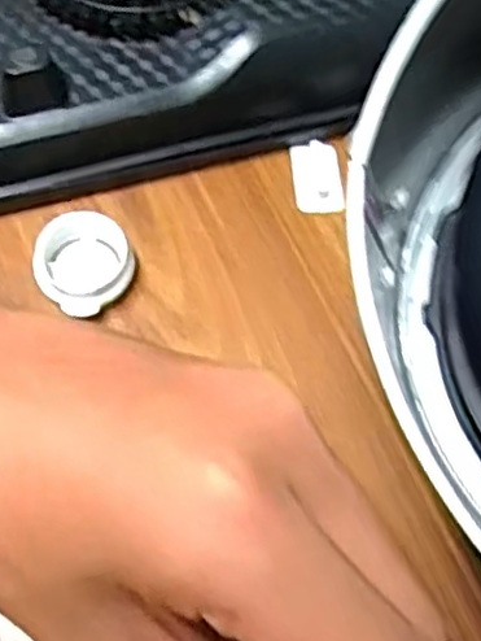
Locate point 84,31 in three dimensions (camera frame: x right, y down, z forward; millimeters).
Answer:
(-73, -137, 371)

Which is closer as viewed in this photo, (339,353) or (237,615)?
(237,615)

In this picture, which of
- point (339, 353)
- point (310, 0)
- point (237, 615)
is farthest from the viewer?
point (310, 0)

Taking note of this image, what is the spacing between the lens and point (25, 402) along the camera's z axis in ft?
0.558

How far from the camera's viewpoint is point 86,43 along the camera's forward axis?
0.371 m

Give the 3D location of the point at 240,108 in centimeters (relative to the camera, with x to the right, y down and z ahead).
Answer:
(0.0, -9.8, 37.1)

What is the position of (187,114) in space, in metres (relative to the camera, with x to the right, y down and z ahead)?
(-0.024, -0.094, 0.367)

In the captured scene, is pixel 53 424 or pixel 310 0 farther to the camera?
pixel 310 0

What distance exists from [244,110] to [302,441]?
24.1 cm

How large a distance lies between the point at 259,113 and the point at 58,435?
24.7cm

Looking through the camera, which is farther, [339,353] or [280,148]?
[280,148]

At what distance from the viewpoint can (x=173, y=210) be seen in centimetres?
38.0

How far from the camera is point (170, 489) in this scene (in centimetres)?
15.0

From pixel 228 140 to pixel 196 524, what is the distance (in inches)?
10.35

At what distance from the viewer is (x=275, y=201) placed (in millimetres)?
378

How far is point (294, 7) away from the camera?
0.368 metres

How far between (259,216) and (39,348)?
8.01 inches

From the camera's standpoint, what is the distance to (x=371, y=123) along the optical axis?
0.603 feet

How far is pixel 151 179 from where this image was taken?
0.383 m

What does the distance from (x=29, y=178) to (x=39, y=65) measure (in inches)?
2.08

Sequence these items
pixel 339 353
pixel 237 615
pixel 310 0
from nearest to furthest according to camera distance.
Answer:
pixel 237 615
pixel 339 353
pixel 310 0

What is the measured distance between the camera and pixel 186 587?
0.495 ft
